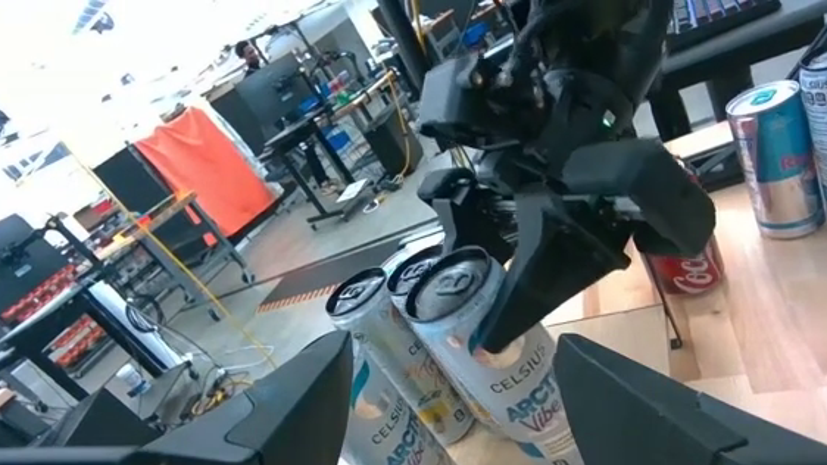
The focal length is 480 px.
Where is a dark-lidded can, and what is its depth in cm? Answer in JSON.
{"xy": [393, 451], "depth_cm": 30.7}
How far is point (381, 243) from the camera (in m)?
3.528
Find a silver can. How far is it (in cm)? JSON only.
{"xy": [506, 377], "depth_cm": 25.5}
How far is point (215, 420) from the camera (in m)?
0.065
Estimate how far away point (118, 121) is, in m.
4.536
